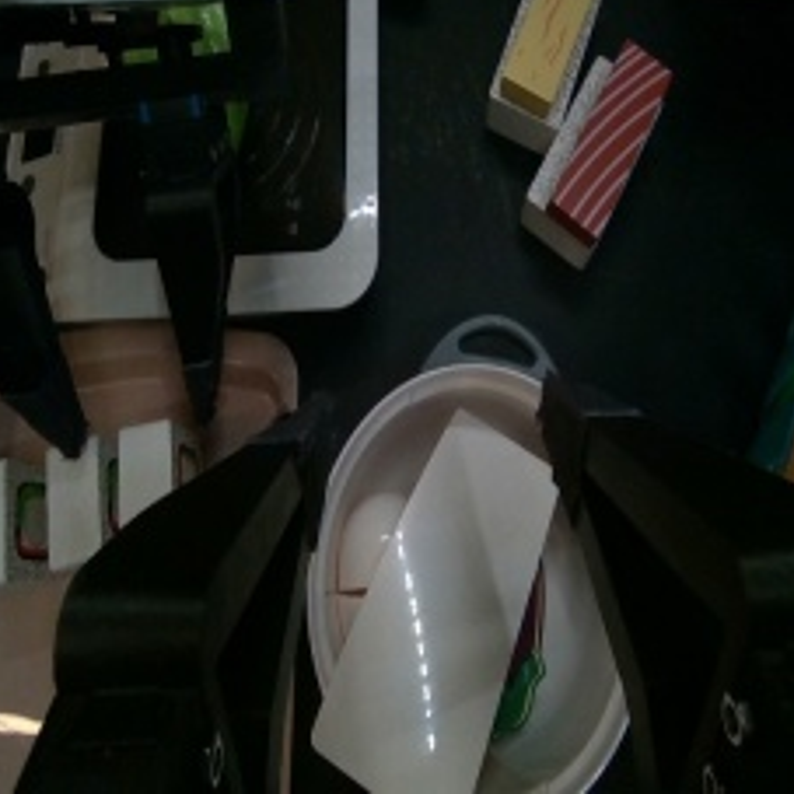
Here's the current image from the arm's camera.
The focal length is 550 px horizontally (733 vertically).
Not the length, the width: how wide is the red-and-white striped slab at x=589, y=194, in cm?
roughly 2.8 cm

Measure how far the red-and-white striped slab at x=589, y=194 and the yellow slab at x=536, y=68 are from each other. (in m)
roughly 0.053 m

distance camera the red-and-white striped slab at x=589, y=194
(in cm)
roughly 25.5 cm

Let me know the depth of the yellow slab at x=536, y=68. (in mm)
roughly 264 mm

